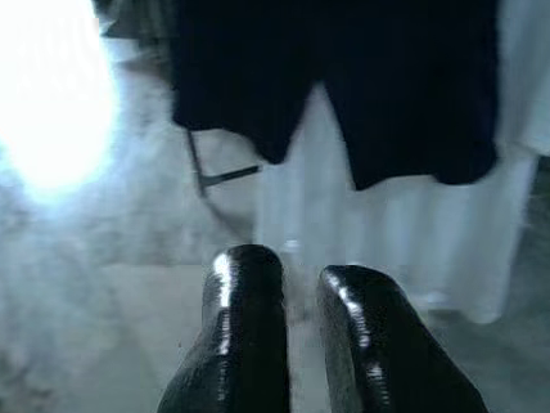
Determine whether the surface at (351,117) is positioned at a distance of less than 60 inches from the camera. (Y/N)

Y

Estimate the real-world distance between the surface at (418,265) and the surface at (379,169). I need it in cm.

22.3

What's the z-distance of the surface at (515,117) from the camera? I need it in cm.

65.6

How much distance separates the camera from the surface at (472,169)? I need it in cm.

64.2

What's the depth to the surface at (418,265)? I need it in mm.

844

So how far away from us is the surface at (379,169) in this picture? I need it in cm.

70.2

